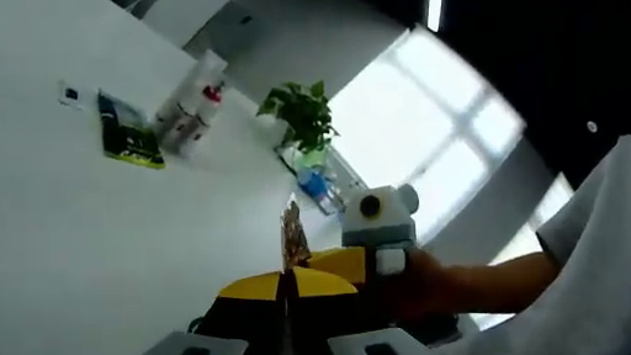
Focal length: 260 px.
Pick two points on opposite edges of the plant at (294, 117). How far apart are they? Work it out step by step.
Actual span ≈ 38.2 cm
Opposite edges: (286, 83), (304, 153)
Apparent span = √((304 - 286)² + (153 - 83)²) = 72 px
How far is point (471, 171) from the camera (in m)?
1.969
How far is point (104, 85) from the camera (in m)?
0.395
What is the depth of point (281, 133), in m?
1.210
